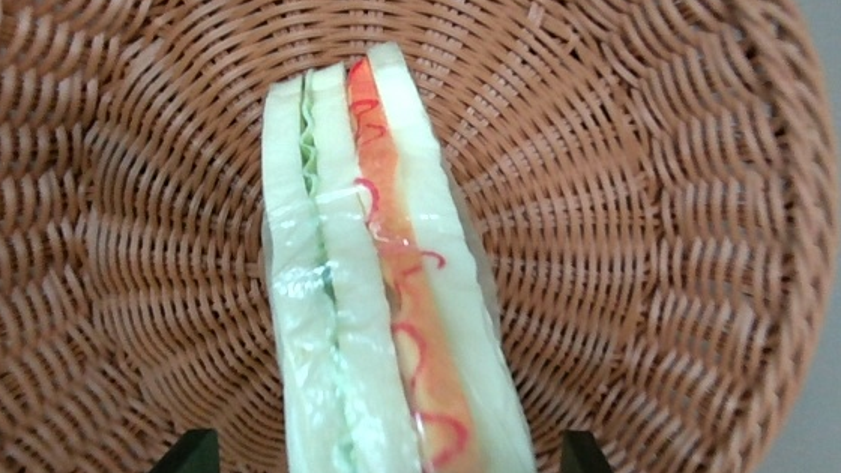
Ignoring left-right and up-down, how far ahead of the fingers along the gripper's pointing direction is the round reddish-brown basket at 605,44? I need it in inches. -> Approx. 2.3 in.
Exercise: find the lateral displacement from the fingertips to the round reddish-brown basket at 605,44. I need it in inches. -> Looks like 2.8 in right.
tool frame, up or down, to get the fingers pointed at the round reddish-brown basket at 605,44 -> Move the gripper up.
